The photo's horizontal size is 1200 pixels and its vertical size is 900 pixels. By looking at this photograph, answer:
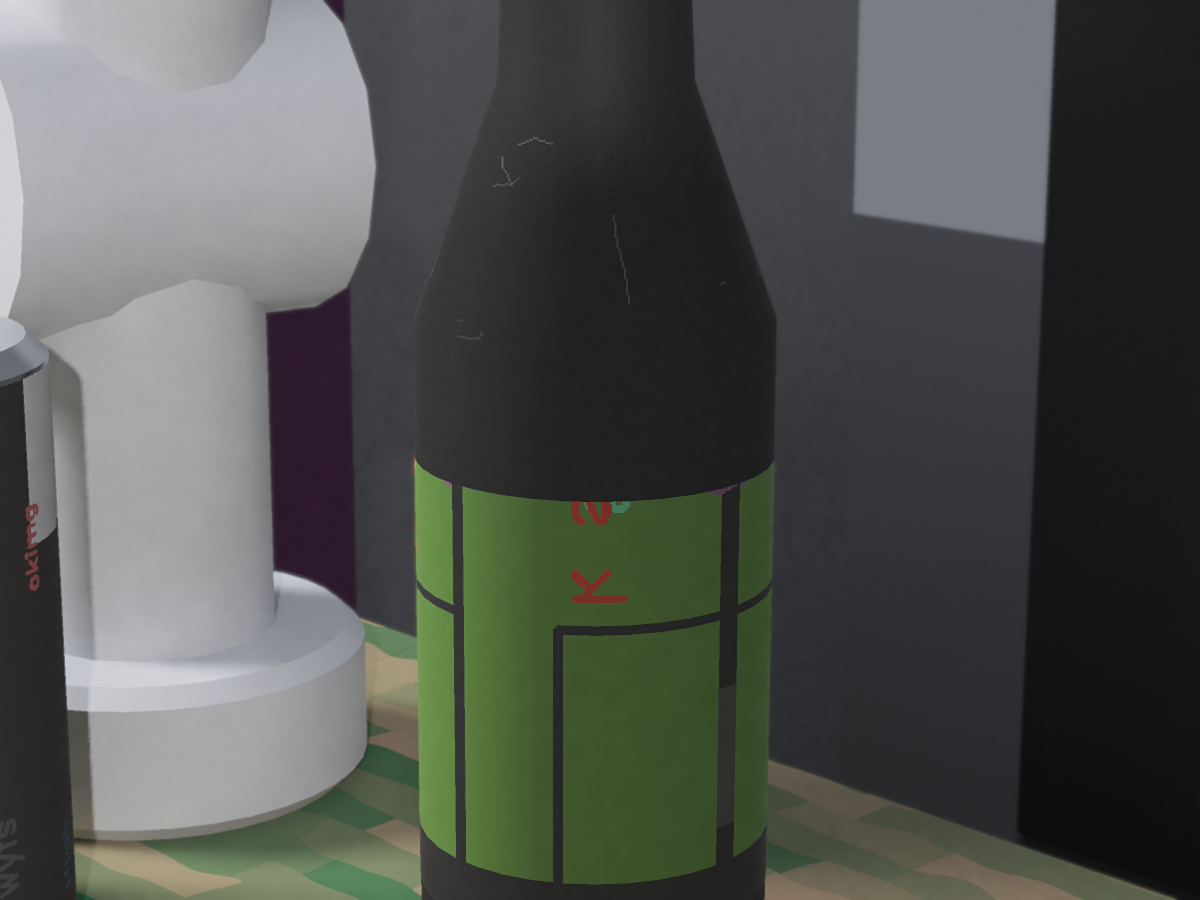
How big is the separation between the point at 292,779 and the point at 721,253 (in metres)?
0.212

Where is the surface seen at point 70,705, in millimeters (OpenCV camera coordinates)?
(-112, 54, 568)

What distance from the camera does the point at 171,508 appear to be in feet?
1.898

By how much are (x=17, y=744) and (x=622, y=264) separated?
0.164 metres

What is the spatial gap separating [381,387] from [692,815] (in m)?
1.320

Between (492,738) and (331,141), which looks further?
(331,141)

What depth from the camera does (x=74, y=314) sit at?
560mm

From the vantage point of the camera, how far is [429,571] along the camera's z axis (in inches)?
17.31

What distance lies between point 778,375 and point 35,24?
4.943ft

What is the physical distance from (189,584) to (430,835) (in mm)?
149

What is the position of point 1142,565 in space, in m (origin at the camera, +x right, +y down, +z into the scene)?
(0.500, 0.106, 2.470)

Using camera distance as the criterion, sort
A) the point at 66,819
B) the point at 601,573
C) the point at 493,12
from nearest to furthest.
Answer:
the point at 601,573, the point at 66,819, the point at 493,12

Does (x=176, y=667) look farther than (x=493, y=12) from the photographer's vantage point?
No

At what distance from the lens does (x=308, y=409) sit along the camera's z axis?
1642 millimetres

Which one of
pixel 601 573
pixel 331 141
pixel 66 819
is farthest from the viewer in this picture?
pixel 331 141

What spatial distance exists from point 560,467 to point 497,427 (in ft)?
0.039

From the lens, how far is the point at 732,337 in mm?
423

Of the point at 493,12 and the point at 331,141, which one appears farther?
the point at 493,12

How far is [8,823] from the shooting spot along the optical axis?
0.501 meters

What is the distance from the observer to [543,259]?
0.416 m

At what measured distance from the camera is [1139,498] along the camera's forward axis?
96.80 inches

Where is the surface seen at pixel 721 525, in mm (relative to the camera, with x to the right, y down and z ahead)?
(19, 12, 428)

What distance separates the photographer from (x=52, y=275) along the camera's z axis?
1.790 feet
